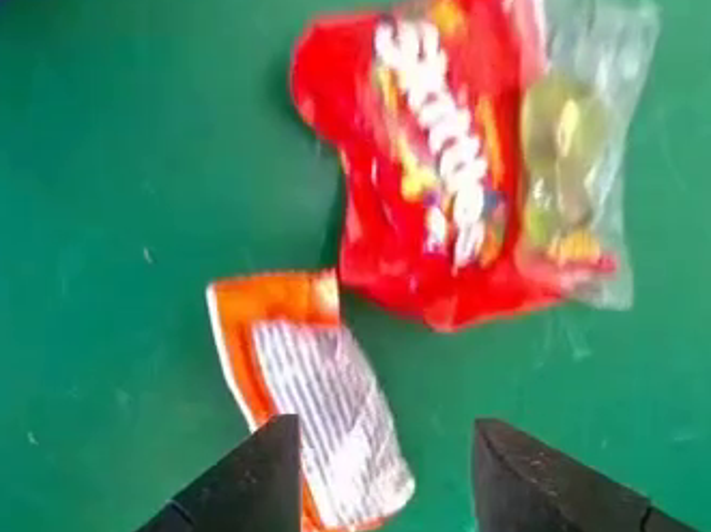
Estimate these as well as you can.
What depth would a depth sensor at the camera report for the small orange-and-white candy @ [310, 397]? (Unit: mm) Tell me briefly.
162 mm from the camera.
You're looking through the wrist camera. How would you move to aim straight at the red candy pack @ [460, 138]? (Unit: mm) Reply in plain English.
21 mm right and 41 mm up to line up with the red candy pack @ [460, 138].
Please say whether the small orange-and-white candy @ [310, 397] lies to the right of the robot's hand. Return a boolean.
False
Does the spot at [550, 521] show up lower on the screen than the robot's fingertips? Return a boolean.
True.
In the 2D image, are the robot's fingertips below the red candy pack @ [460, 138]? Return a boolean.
True.
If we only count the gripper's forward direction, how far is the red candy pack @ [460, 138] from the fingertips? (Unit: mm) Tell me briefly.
About 70 mm.
